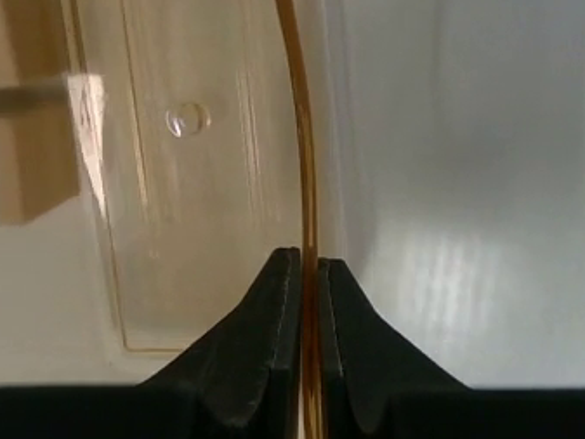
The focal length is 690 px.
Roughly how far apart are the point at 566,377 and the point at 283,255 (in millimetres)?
99

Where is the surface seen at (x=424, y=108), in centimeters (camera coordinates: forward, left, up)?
(17.7, -3.5, 2.9)

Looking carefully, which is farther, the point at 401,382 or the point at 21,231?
the point at 21,231

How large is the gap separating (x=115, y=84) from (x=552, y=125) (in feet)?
0.39

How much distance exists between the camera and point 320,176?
0.610ft

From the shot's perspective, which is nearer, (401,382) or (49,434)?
(49,434)

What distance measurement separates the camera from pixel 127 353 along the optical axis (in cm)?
21.6

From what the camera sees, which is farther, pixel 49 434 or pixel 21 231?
pixel 21 231

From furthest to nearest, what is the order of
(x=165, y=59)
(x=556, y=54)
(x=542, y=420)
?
1. (x=165, y=59)
2. (x=556, y=54)
3. (x=542, y=420)

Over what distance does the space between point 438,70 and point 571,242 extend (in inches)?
2.29

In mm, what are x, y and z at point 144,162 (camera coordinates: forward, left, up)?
(194, 42, 16)

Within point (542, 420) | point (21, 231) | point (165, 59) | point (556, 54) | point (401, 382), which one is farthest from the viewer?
point (21, 231)

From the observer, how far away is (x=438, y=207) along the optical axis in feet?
0.60

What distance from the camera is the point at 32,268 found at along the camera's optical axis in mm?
210

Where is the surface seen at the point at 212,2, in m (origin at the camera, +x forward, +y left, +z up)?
(0.177, 0.021, 0.057)

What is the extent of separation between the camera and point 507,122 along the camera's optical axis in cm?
17.2

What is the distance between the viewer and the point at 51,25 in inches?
7.16

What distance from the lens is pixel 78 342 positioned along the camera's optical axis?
0.713 ft

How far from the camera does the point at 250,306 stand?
0.376ft

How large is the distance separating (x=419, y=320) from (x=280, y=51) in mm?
85

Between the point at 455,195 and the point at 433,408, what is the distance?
5.85 inches

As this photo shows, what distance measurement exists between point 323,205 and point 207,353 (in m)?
0.10

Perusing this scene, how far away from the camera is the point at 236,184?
0.19 m
